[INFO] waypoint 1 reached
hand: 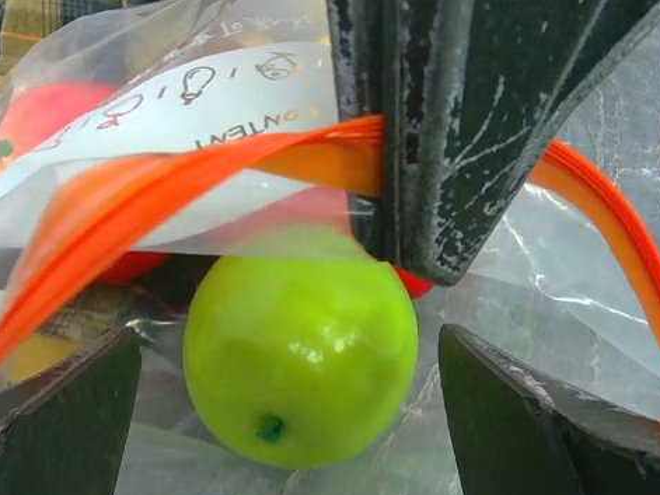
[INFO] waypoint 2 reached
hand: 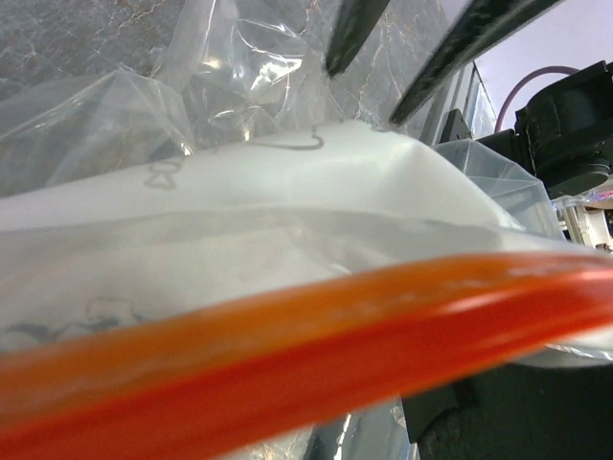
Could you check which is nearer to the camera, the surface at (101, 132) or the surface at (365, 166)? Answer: The surface at (365, 166).
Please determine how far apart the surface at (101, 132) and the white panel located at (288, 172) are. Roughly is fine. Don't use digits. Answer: Ten centimetres.
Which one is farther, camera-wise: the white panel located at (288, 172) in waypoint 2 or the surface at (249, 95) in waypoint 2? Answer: The surface at (249, 95) in waypoint 2.
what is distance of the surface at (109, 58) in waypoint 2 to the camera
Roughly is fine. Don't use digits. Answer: Thirteen centimetres.
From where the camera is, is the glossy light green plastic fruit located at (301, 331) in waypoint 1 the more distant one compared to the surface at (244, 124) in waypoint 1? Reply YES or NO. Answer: YES.
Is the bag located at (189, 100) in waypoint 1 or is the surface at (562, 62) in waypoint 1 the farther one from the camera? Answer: The bag located at (189, 100) in waypoint 1.
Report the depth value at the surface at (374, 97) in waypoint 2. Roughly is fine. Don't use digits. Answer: Twenty-nine centimetres.
